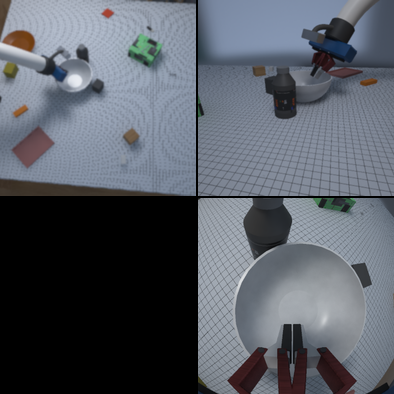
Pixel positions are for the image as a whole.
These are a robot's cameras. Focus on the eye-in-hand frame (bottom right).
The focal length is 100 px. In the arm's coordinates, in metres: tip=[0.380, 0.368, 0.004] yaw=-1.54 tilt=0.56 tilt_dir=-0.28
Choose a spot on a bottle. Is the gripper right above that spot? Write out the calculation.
Bottle: at (267, 219)
Going straight down, the gripper lands at: (284, 322)
Offset right in the picture: about -0.029 m
Offset up in the picture: about 0.104 m
Picture right, in the arm's axes = (cos(yaw), sin(yaw)) = (cos(-1.54), sin(-1.54)) = (0.031, -1.000)
Picture up, in the arm's axes = (-sin(yaw), cos(yaw)) = (1.000, 0.031)
Move = offset right * picture right + offset up * picture up = -0.029 * (0.031, -1.000) + 0.104 * (1.000, 0.031) = (0.103, 0.032) m
Goal = tip + move = (0.380, 0.368) + (0.103, 0.032) = (0.483, 0.400) m
Length of the move = sqrt(0.103^2 + 0.032^2) = 0.108 m
Lined up (within 0.02 m)? 0.108 >= 0.02, so no
